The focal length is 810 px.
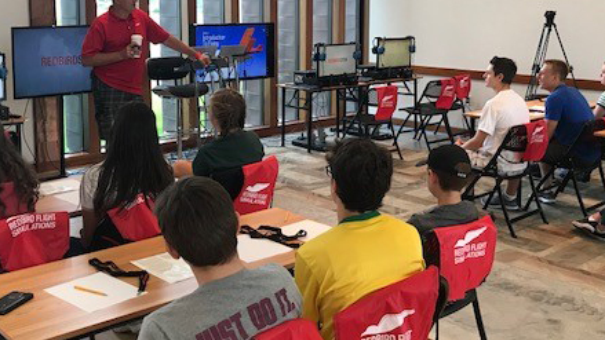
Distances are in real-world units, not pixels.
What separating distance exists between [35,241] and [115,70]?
3646mm

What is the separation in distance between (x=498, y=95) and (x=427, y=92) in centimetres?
319

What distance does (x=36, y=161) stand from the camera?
25.5ft

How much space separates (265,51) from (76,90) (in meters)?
2.48

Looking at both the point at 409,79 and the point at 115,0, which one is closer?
the point at 115,0

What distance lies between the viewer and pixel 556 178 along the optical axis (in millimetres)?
7513

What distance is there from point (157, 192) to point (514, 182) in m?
4.14

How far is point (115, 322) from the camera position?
92.6 inches

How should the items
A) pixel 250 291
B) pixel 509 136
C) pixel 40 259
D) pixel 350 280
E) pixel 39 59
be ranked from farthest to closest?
pixel 39 59, pixel 509 136, pixel 40 259, pixel 350 280, pixel 250 291

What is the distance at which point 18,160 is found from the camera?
10.5ft

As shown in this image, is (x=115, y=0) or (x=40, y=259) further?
(x=115, y=0)

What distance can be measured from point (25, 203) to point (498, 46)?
760 centimetres

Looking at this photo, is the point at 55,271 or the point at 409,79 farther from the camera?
the point at 409,79

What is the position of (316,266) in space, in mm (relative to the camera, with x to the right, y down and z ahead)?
(40, 282, 2362)

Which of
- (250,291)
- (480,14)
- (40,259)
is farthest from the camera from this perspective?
(480,14)

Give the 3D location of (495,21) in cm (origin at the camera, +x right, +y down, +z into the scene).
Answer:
(232, -179, 975)

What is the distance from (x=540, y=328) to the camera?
13.8 feet

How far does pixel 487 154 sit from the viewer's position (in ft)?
19.6

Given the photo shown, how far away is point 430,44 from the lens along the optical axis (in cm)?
1053

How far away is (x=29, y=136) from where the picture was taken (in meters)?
7.69

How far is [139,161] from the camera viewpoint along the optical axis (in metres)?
3.20

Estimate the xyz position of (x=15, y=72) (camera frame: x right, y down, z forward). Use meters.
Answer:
(-2.40, -0.82, 6.79)

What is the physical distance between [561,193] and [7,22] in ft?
17.0
